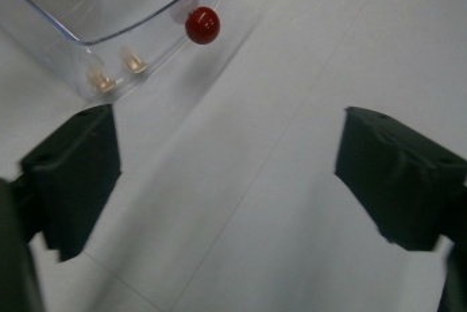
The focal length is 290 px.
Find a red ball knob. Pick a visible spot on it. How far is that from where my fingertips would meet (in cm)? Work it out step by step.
Where the fingertips would meet: at (222, 137), depth ≈ 10.8 cm
Red ball knob: at (201, 23), depth ≈ 13.9 cm
Ahead = object depth − fingertip depth = 13.9 − 10.8 = 3.1 cm
Right of the fingertips ≈ -0.8 cm
Down from the fingertips ≈ -5.5 cm
Straight-line distance = √(ahead² + right² + down²) = √(3.1² + (-0.8)² + (-5.5)²) = 6.4 cm
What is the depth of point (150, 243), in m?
0.132
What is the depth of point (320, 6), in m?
0.198
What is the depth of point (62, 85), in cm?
15.2
